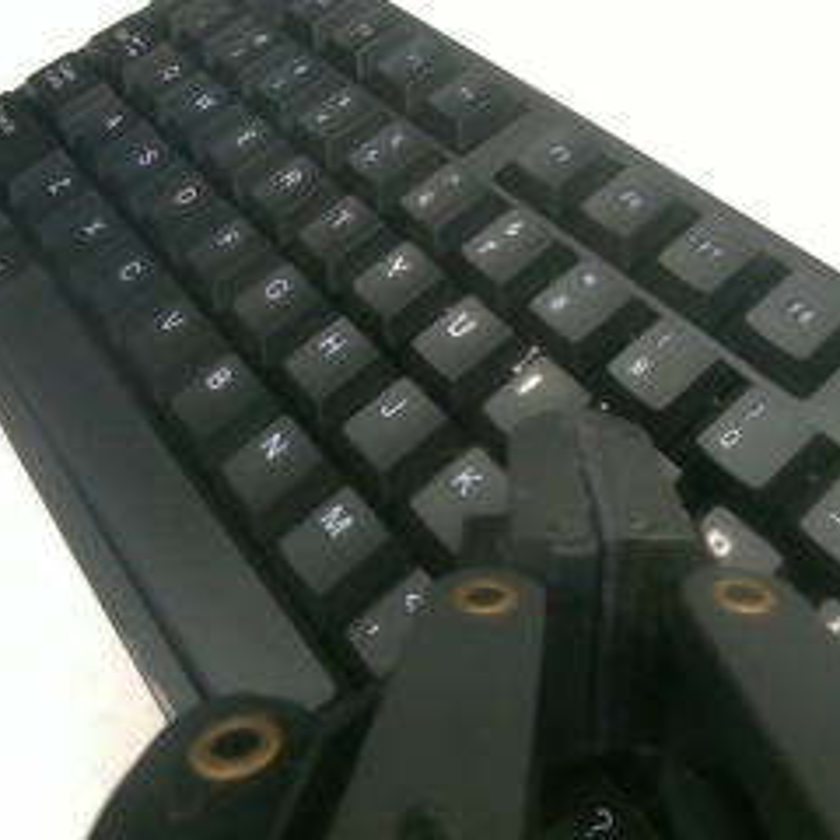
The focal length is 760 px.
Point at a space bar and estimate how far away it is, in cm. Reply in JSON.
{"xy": [239, 645], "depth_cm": 11.2}
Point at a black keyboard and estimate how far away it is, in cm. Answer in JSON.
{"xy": [288, 253], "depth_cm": 15.3}
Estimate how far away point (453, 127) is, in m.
0.157
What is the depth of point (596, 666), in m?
0.076
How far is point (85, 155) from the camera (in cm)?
17.6
